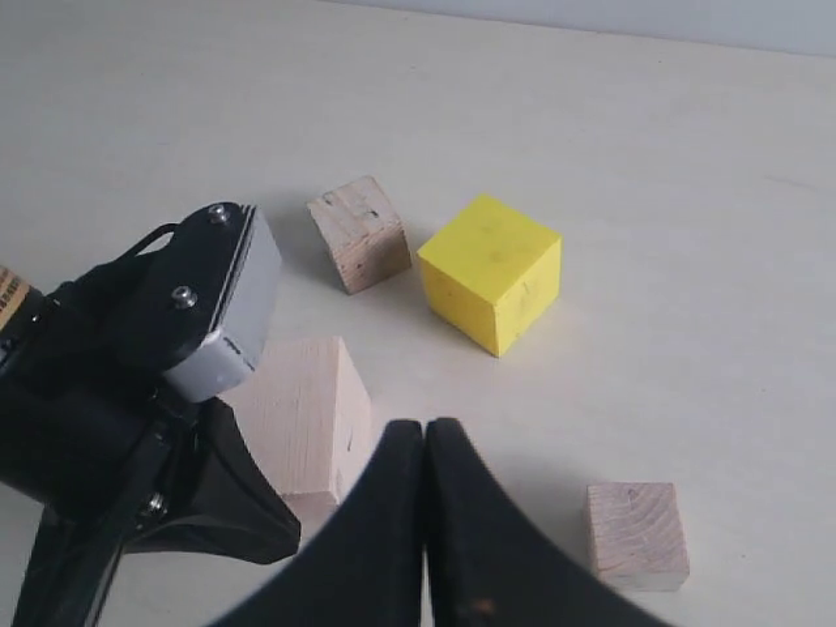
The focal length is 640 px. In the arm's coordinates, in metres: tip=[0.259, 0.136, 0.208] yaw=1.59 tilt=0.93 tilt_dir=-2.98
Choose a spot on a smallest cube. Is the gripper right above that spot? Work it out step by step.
Smallest cube: at (636, 536)
Going straight down, the gripper lands at: (497, 607)
Gap right in the image ~ 0.065 m
Gap up in the image ~ 0.024 m
Image right, in the arm's axes = (cos(yaw), sin(yaw)) = (cos(1.59), sin(1.59)) = (-0.019, 1.000)
Image up, in the arm's axes = (-sin(yaw), cos(yaw)) = (-1.000, -0.019)
Move = gap right * image right + gap up * image up = 0.065 * (-0.019, 1.000) + 0.024 * (-1.000, -0.019) = (-0.025, 0.065) m
Goal = tip + move = (0.259, 0.136) + (-0.025, 0.065) = (0.234, 0.201) m
Distance to move = sqrt((-0.025)**2 + 0.065**2) = 0.070 m
Lined up (within 0.02 m)? 0.070 >= 0.02, so no
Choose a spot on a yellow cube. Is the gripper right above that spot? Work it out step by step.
Yellow cube: at (491, 264)
Going straight down, the gripper lands at: (497, 607)
Gap right in the image ~ 0.010 m
Gap up in the image ~ 0.167 m
Image right, in the arm's axes = (cos(yaw), sin(yaw)) = (cos(1.59), sin(1.59)) = (-0.019, 1.000)
Image up, in the arm's axes = (-sin(yaw), cos(yaw)) = (-1.000, -0.019)
Move = gap right * image right + gap up * image up = 0.010 * (-0.019, 1.000) + 0.167 * (-1.000, -0.019) = (-0.167, 0.007) m
Goal = tip + move = (0.259, 0.136) + (-0.167, 0.007) = (0.092, 0.143) m
Distance to move = sqrt((-0.167)**2 + 0.007**2) = 0.167 m
Lined up (within 0.02 m)? 0.167 >= 0.02, so no
